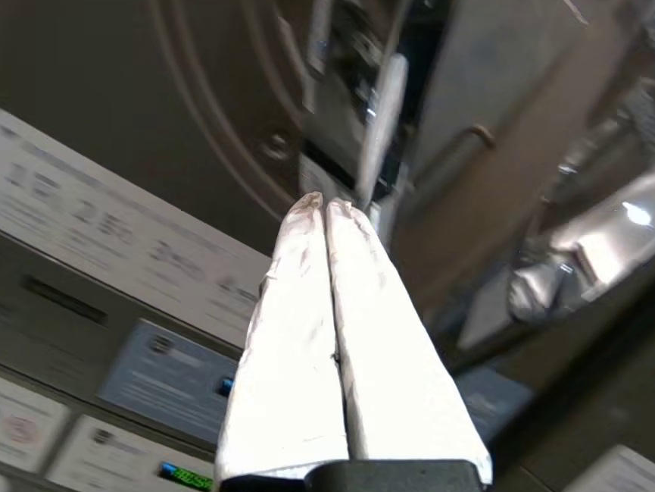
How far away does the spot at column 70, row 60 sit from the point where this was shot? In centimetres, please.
34.2 cm.

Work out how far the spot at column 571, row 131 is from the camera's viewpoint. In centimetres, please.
43.0 cm.

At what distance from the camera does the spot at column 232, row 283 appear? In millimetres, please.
430 mm.

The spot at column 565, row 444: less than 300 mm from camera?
No.

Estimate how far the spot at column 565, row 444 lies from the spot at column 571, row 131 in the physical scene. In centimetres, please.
37.3 cm.

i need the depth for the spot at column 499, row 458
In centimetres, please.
63.4 cm.

